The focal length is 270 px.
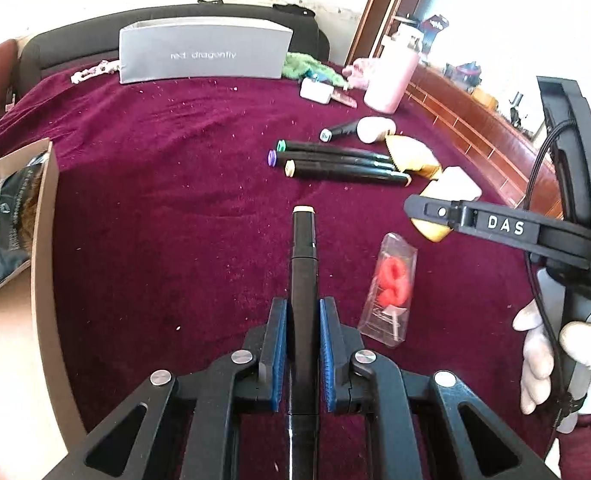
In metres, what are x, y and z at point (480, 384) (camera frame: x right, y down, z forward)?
(0.143, 0.112, 0.144)

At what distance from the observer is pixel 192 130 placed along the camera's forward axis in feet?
0.825

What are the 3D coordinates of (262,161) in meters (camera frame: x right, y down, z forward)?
(-0.032, -0.076, 0.246)

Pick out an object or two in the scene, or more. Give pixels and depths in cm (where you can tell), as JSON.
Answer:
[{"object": "markers", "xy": [342, 169], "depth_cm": 24.5}, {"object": "grey box", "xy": [204, 54], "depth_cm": 32.5}, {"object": "cardboard box", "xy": [43, 250]}, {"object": "bench", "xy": [170, 207], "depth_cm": 18.4}]

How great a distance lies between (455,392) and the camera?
0.184 ft

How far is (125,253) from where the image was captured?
150mm

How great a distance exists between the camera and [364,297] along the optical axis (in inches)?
6.92

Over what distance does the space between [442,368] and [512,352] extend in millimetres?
102

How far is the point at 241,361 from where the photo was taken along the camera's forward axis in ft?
0.248

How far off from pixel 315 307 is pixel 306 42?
5.165 ft

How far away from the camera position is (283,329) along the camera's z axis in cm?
9.6

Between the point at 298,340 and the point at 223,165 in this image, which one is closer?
the point at 298,340

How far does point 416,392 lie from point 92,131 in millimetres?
355

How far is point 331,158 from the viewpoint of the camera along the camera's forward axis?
0.251 m

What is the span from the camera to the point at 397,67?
0.366 m

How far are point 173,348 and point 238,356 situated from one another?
69 millimetres

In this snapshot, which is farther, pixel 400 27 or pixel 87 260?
pixel 400 27
